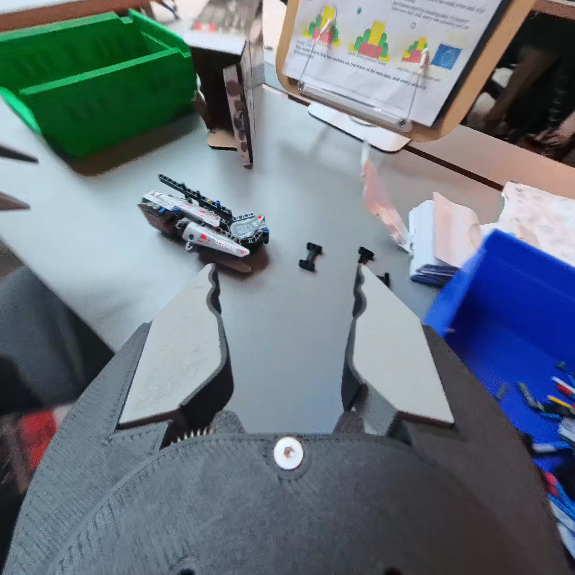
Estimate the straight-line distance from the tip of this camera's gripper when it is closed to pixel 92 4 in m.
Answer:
0.965

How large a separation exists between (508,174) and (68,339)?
752 mm

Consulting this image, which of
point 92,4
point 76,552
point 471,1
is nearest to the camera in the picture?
point 76,552

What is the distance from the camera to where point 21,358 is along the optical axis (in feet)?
0.823

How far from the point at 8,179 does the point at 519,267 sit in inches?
27.99

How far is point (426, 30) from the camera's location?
0.347 meters

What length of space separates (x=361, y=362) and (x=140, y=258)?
0.339 meters

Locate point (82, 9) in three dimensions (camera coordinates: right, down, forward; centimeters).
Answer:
(-50.8, -68.9, 59.8)

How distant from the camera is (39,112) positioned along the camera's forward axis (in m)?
0.340

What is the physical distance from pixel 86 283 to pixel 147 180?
0.199 metres

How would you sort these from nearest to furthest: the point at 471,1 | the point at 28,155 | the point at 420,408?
the point at 420,408 < the point at 28,155 < the point at 471,1

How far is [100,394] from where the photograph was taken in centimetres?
6.4

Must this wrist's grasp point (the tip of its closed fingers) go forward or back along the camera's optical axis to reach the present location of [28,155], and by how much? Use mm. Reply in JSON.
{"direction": "forward", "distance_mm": 76}

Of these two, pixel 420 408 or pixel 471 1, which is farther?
pixel 471 1

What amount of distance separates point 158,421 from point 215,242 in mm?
259

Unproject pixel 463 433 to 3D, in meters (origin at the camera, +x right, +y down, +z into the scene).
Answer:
(0.042, 0.035, 0.057)

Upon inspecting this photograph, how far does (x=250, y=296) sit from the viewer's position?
1.004ft

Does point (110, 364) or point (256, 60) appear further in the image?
point (256, 60)

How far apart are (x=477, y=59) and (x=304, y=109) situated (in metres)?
0.315

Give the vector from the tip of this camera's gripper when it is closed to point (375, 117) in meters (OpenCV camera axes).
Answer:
(0.147, -0.269, 0.250)

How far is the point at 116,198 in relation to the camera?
378 millimetres

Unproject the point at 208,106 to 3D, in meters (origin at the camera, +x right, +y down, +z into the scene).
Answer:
(-0.151, -0.344, 0.458)

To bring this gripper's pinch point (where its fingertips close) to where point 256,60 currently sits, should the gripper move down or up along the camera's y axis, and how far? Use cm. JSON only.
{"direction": "up", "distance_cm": 41.9}

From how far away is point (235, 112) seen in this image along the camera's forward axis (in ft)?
1.184

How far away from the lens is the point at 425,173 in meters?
0.447

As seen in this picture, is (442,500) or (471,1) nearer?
(442,500)

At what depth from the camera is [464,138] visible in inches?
20.20
